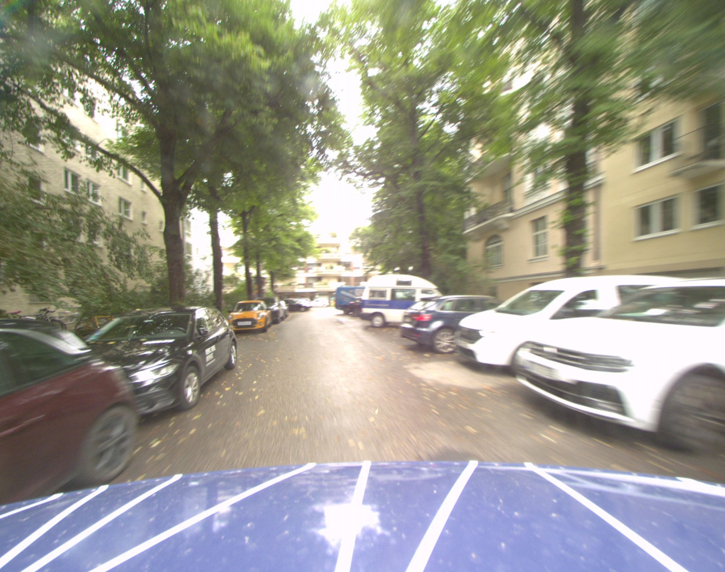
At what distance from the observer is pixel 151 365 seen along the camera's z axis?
396 cm

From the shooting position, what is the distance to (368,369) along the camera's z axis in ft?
22.7

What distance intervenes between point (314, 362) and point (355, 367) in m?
1.27

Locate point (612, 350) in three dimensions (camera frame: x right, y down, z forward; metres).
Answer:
(2.66, 0.69, 3.27)

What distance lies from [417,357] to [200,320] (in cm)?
499

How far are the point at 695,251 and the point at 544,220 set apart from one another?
8.18 m

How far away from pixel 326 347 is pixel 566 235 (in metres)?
7.75

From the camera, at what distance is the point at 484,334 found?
5547mm

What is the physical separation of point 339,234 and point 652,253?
4824cm

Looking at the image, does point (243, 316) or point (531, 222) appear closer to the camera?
point (243, 316)

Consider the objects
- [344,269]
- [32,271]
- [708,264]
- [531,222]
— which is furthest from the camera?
[344,269]

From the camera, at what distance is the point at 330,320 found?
2019cm

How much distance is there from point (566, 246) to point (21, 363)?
35.7 ft

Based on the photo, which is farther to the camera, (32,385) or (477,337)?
(477,337)

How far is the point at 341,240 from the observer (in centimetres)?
5697

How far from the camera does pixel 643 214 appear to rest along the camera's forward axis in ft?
42.8

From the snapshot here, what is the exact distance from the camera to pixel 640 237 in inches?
507

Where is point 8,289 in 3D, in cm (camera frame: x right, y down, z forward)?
(-646, 8, 586)

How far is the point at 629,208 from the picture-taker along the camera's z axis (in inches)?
519

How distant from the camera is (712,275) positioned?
412 inches

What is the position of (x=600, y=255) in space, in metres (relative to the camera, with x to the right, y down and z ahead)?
(11.02, -1.42, 14.55)

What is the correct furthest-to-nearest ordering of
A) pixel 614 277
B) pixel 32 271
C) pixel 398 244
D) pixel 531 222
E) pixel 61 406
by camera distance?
1. pixel 398 244
2. pixel 531 222
3. pixel 614 277
4. pixel 32 271
5. pixel 61 406

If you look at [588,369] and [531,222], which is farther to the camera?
[531,222]
